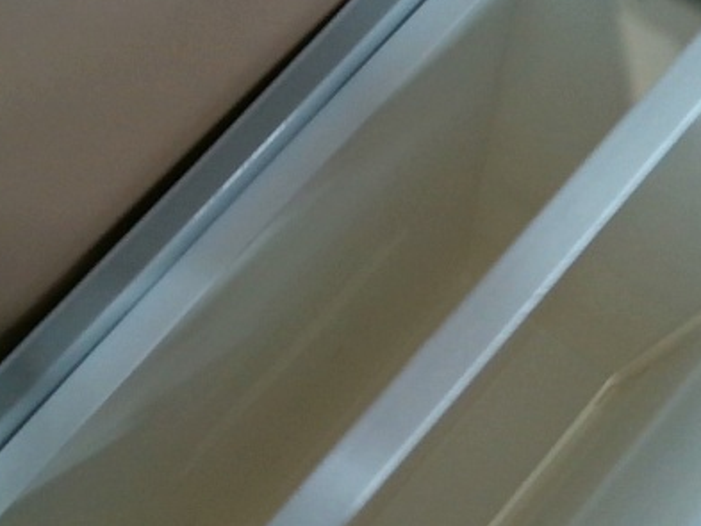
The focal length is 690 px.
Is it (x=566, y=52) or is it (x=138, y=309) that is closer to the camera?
(x=138, y=309)

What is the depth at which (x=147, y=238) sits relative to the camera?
17.3 cm

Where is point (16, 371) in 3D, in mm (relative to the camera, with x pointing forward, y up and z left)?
(165, -27, 83)

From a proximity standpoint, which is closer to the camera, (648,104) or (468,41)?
(648,104)

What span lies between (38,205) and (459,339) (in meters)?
0.099

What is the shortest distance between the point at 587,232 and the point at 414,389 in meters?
0.055

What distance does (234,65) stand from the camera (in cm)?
17.4

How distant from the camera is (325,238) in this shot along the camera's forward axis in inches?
8.45

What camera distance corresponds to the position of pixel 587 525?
0.226m

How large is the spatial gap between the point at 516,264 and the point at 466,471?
263 mm

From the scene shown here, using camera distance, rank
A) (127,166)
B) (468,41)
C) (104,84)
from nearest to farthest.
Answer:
(104,84), (127,166), (468,41)

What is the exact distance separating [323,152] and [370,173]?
0.096ft

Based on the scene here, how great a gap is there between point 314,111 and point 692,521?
13.6cm

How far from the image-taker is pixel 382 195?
23.1 centimetres

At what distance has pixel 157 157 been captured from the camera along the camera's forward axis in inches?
6.79

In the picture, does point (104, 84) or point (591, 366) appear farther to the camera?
point (591, 366)

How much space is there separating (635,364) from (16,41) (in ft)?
1.121

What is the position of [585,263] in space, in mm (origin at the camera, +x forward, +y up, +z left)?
(321, -1, -105)

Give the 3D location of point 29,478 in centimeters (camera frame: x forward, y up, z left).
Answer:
(16.6, -5.5, 8.2)

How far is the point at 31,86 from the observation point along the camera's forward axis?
0.422 feet

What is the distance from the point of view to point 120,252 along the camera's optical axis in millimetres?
172

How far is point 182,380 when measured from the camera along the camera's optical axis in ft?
0.659

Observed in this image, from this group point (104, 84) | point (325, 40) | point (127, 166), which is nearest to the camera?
point (104, 84)
